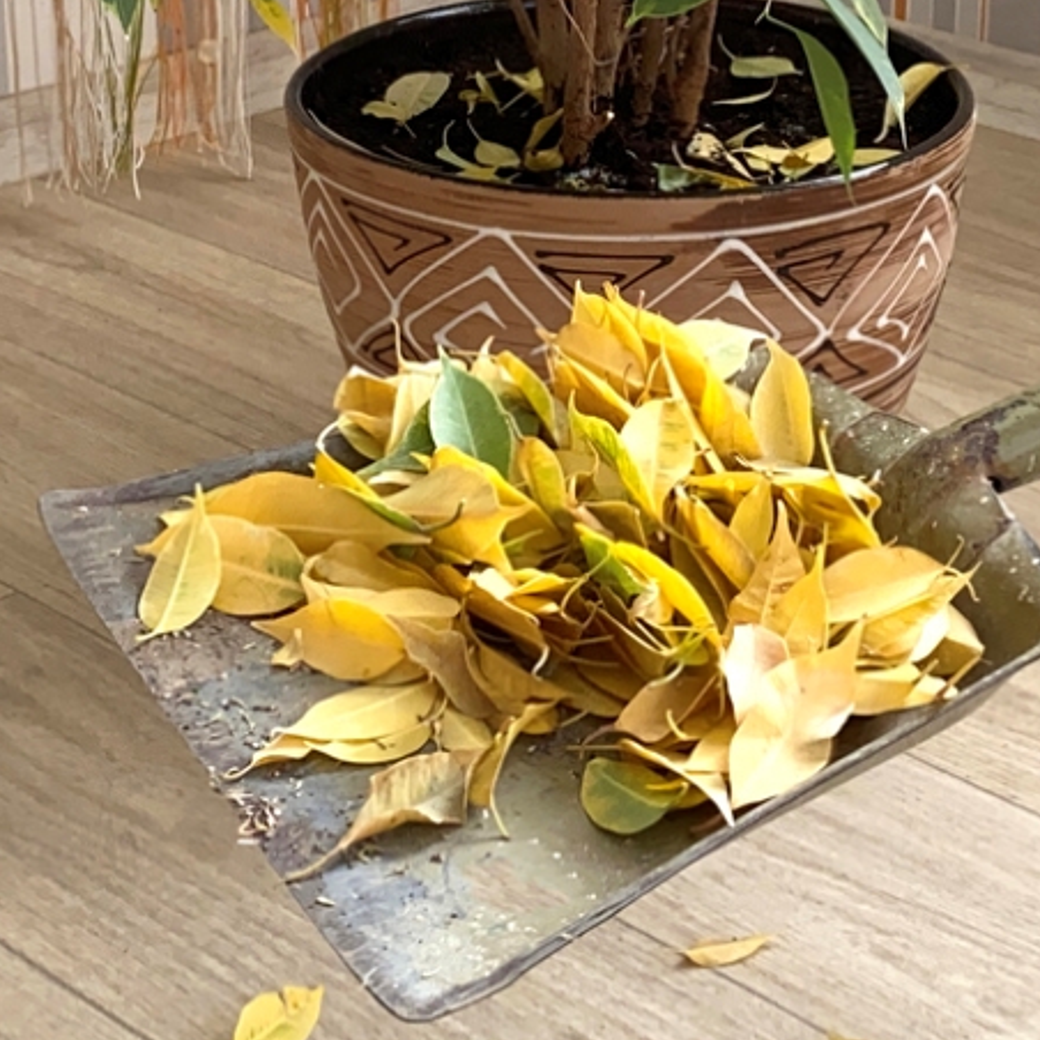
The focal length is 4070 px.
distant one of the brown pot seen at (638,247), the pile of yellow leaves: brown pot
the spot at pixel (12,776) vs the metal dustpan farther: spot at pixel (12,776)
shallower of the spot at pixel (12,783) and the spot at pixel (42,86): spot at pixel (12,783)
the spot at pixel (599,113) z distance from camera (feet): 5.3
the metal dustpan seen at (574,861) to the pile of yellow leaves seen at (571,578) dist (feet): 0.3
